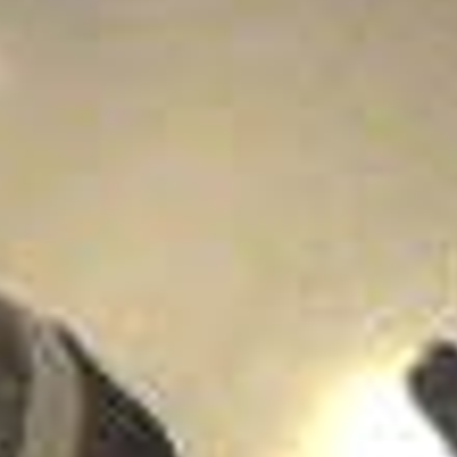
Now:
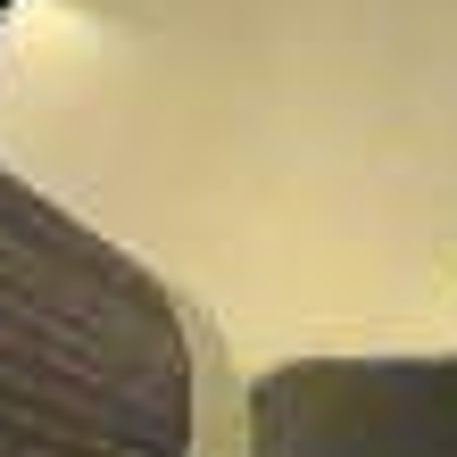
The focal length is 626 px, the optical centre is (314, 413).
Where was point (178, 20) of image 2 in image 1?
out of view
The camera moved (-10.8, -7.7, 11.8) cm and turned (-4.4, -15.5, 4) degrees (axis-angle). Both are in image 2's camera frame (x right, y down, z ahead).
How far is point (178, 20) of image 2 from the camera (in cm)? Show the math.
Same point in image 1: out of view, so can't triangulate
Depth by eye ≈ 22.4 cm
